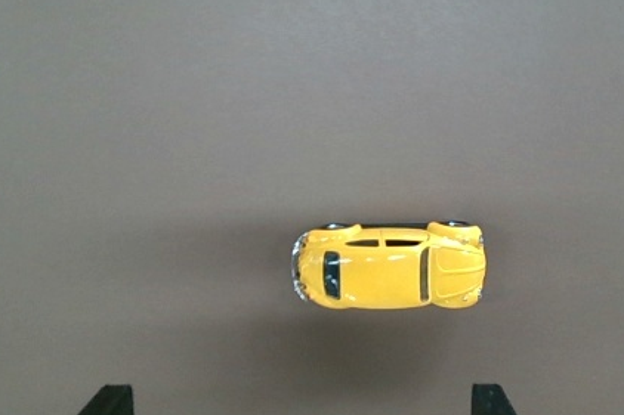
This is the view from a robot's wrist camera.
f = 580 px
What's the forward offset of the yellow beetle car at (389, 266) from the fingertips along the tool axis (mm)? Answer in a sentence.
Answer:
The along-axis distance from the fingertips to the yellow beetle car at (389, 266) works out to 143 mm.
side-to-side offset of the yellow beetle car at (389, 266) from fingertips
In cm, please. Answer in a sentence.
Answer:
The off-center distance of the yellow beetle car at (389, 266) from the gripper centerline is 3.6 cm right.
